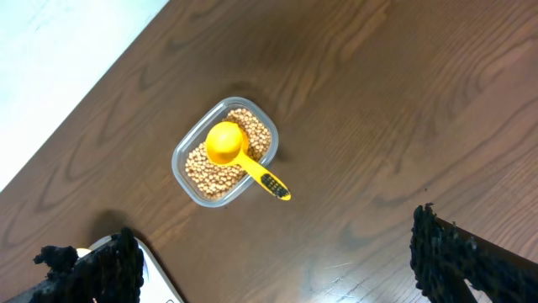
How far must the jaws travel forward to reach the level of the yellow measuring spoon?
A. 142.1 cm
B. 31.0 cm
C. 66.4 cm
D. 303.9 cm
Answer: B
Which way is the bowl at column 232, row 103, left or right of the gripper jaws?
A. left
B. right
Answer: A
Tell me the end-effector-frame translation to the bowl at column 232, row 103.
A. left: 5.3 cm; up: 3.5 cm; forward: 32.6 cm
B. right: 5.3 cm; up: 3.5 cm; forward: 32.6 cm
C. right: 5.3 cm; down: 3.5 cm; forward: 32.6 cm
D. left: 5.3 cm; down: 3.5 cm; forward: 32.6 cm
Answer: D
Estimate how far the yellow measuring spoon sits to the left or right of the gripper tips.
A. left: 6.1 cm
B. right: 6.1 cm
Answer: A
